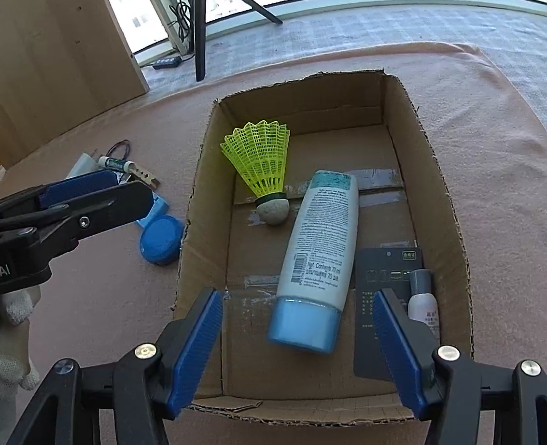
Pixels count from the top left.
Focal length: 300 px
black card pixel - [386, 272]
closer to viewer the spot at [432, 382] vs the spot at [228, 347] - The spot at [432, 382].
the open cardboard box @ [198, 219] depth from viewpoint - 22 centimetres.
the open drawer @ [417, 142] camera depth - Not visible.
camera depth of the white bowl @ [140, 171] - Not in view.
the spot at [161, 179] vs the blue cap @ [304, 324] closest - The blue cap @ [304, 324].
small white bottle position in the image - [423, 306]
farther from camera (the spot at [197, 339] vs the spot at [70, 352]) - The spot at [70, 352].
